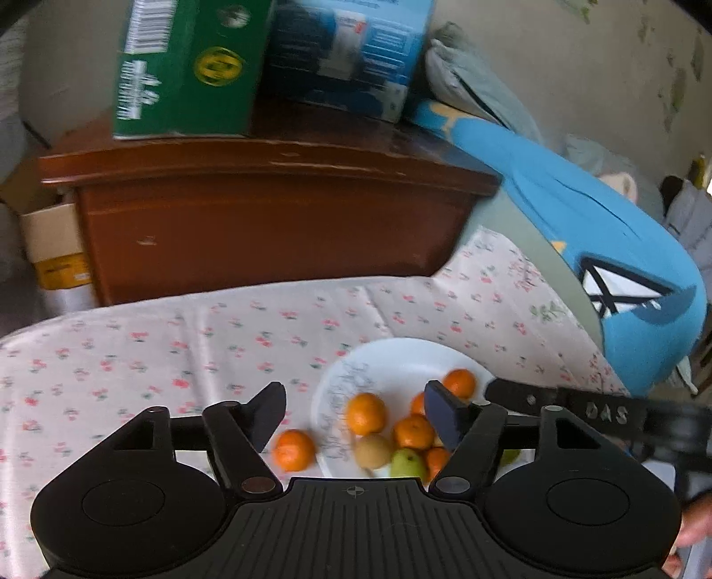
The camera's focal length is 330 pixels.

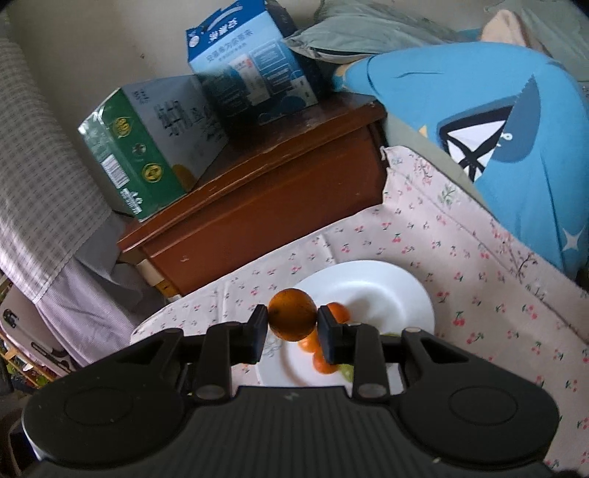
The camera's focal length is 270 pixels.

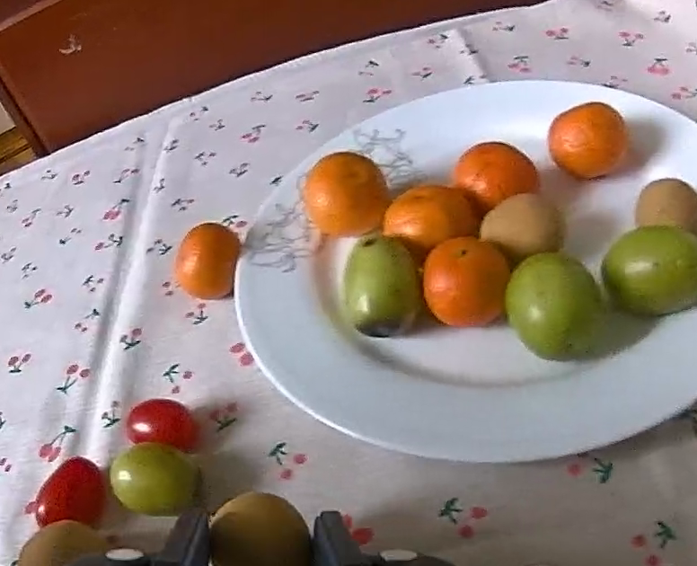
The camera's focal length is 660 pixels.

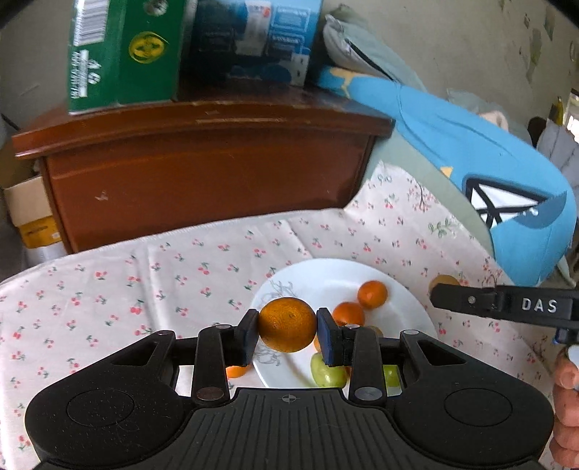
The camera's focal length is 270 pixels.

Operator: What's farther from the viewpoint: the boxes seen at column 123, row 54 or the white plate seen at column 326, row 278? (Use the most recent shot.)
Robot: white plate
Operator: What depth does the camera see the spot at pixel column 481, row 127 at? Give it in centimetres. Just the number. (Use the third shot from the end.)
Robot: 15.5
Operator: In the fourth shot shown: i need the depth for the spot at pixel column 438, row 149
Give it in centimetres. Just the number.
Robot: 29.9
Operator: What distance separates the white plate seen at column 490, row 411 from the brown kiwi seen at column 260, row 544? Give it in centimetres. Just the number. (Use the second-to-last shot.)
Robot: 8.5
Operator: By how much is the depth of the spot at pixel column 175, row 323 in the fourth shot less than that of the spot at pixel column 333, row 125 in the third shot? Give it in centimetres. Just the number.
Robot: 11.4
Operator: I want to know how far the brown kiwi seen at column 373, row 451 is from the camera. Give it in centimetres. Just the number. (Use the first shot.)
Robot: 21.8
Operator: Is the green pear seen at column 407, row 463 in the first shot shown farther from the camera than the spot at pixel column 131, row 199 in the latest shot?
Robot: no
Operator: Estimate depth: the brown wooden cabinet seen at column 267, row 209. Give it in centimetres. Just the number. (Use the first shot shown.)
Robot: 29.0
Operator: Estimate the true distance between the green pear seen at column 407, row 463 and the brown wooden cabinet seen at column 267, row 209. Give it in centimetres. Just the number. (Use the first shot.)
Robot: 24.4
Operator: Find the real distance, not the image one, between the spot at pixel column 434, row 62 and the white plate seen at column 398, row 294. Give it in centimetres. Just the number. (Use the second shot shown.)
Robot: 23.9
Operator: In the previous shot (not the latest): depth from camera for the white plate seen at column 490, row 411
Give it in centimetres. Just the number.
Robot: 18.6
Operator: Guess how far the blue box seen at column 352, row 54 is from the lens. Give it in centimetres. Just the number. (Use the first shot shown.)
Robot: 38.7
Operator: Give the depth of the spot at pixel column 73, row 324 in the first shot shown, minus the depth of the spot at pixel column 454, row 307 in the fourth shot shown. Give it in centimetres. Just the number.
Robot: 7.9
